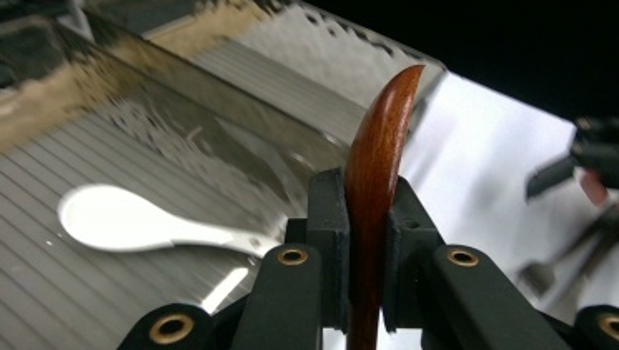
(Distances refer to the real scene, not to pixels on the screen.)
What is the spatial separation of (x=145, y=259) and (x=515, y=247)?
26.9 centimetres

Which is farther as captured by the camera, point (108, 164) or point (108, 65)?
point (108, 164)

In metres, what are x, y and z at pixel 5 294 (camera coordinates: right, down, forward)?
(-0.168, 0.066, 0.205)

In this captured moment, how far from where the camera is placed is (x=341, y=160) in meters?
0.22

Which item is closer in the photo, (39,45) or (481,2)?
(39,45)

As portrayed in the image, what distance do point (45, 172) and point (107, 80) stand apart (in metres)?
0.08

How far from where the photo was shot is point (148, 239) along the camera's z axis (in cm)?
22.4

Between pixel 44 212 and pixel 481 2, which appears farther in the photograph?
pixel 481 2

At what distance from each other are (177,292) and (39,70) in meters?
0.20

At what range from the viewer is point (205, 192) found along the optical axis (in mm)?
271

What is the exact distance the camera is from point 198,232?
23.2 centimetres

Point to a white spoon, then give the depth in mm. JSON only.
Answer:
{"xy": [122, 219], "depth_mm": 225}

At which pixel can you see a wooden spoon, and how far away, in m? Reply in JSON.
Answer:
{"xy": [378, 162], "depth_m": 0.078}

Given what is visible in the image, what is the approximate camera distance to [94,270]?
0.22 metres

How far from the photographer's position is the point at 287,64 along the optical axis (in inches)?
15.66

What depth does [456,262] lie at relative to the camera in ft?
0.21

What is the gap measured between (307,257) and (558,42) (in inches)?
27.84

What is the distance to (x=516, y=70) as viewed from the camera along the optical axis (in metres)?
0.64

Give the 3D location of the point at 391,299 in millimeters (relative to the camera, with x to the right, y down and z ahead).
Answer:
(17, 25, 73)
